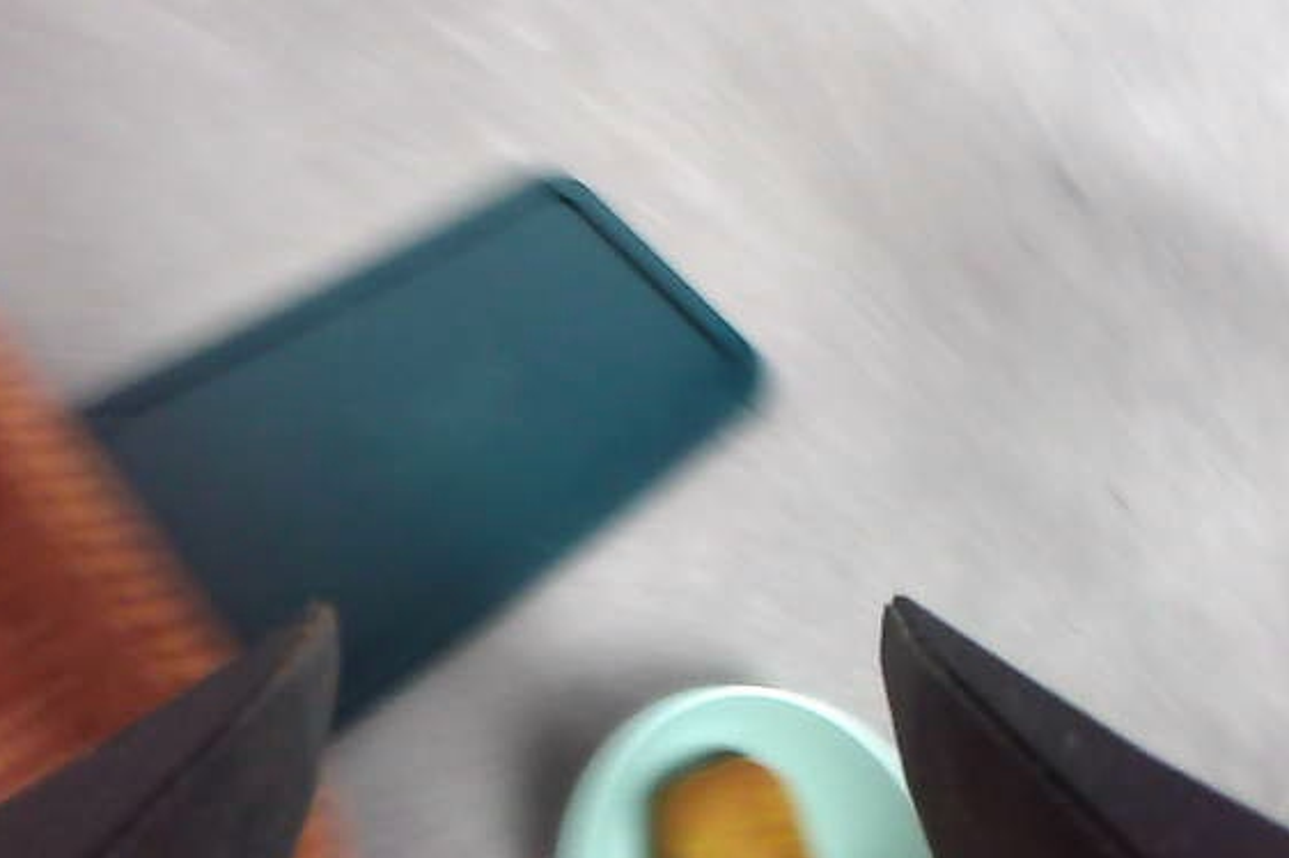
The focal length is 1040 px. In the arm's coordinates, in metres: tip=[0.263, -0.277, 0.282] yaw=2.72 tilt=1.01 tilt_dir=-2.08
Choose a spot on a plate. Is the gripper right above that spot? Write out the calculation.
Plate: pixel (439, 427)
Going straight down, the gripper lands: below the picture
Gap right in the picture ≈ -0.039 m
Gap up in the picture ≈ 0.190 m
Picture right, in the arm's axes = (cos(yaw), sin(yaw)) = (cos(2.72), sin(2.72)) = (-0.912, 0.409)
Picture up, in the arm's axes = (-sin(yaw), cos(yaw)) = (-0.409, -0.912)
Move = gap right × picture right + gap up × picture up = -0.039 × (-0.912, 0.409) + 0.190 × (-0.409, -0.912) = (-0.042, -0.189) m
New position = tip + move = (0.263, -0.277) + (-0.042, -0.189) = (0.221, -0.466) m
Length of the move = √((-0.042)² + (-0.189)²) = 0.194 m
Lined up (within 0.02 m)? 0.194 ≥ 0.02, so no
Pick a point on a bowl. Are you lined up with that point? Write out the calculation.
Bowl: pixel (597, 840)
Going straight down, the gripper lands: below the picture
Gap right in the picture ≈ 0.029 m
Gap up in the picture ≈ 0.037 m
Picture right, in the arm's axes = (cos(yaw), sin(yaw)) = (cos(2.72), sin(2.72)) = (-0.912, 0.409)
Picture up, in the arm's axes = (-sin(yaw), cos(yaw)) = (-0.409, -0.912)
Move = gap right × picture right + gap up × picture up = 0.029 × (-0.912, 0.409) + 0.037 × (-0.409, -0.912) = (-0.042, -0.022) m
New position = tip + move = (0.263, -0.277) + (-0.042, -0.022) = (0.221, -0.299) m
Length of the move = √((-0.042)² + (-0.022)²) = 0.047 m
Lined up (within 0.02 m)? 0.047 ≥ 0.02, so no
